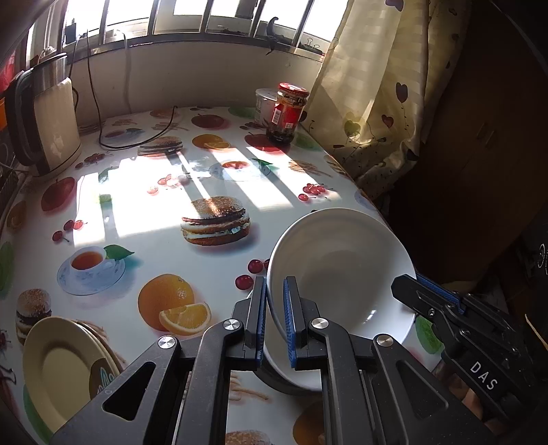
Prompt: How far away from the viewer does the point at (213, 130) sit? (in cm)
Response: 42.8 cm, roughly.

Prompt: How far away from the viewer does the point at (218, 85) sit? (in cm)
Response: 48.5 cm, roughly.

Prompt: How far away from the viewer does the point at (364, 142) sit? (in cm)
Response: 55.7 cm, roughly.

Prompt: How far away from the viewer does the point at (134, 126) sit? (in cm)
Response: 37.9 cm, roughly.

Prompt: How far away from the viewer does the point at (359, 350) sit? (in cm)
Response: 6.5 cm, roughly.

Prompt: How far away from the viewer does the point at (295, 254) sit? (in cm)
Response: 14.5 cm, roughly.

